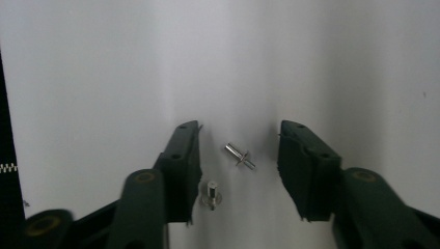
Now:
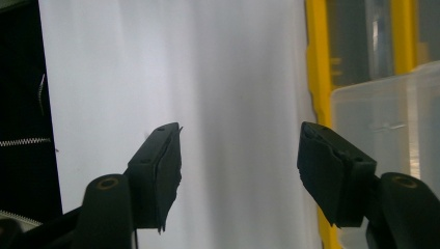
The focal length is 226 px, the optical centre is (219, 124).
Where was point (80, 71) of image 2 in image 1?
[65, 37]
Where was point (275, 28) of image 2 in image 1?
out of view
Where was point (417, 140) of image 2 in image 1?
out of view
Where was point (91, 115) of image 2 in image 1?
[91, 135]
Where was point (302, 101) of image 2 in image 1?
out of view
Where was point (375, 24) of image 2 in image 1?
out of view
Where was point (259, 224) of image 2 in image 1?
out of view
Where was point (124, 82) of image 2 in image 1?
[155, 61]
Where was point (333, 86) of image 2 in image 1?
out of view
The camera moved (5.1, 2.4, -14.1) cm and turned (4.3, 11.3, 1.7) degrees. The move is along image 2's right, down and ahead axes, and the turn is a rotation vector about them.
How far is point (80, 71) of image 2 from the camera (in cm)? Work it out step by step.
In image 1: (65, 37)
Lens distortion: small
With the camera's turn undone = (65, 37) rotated by (-4.3, -11.3, -1.7) degrees = (-8, 48)
Parallax in x = -8 - 80 = -88 px
Pixels from centre = -8 - 219 = -227 px
Depth = (focal length · move right - pixels from centre · move ahead) / parallax = (226 · 5.1 - (-227) · (-14.1)) / (-88) = (1152.6 - 3200.7) / (-88) = -2048.1 / (-88) = 23.3 cm
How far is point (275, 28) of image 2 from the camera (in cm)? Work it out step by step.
In image 1: out of view, so can't triangulate
Depth ≈ 27.9 cm
